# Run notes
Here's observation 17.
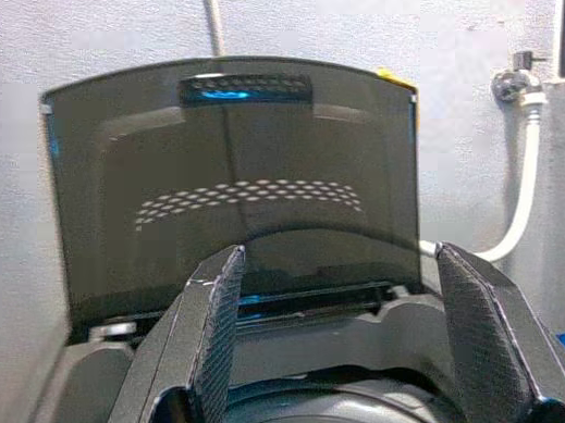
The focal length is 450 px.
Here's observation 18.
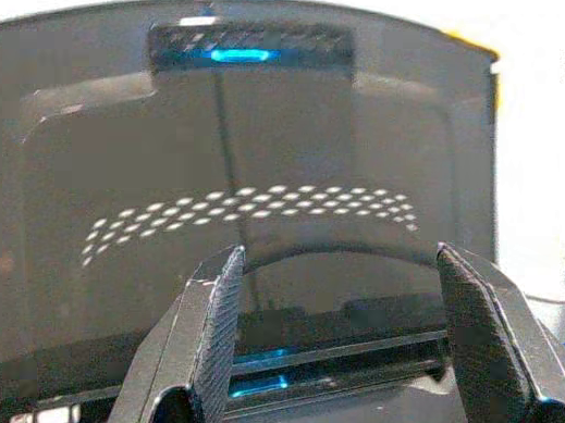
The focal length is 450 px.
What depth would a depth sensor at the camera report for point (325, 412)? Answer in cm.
36.4 cm
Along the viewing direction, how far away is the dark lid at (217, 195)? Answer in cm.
33.7 cm
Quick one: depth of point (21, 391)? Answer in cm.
31.7 cm
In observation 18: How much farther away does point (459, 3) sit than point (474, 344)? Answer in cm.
42.6 cm
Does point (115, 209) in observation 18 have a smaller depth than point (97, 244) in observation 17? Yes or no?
Yes
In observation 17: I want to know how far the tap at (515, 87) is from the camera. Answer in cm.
73.3 cm
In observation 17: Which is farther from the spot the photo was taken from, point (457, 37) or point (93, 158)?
Point (457, 37)
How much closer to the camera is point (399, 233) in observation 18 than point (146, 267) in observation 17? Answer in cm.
11.3 cm
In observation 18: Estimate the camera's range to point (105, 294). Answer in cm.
32.9 cm
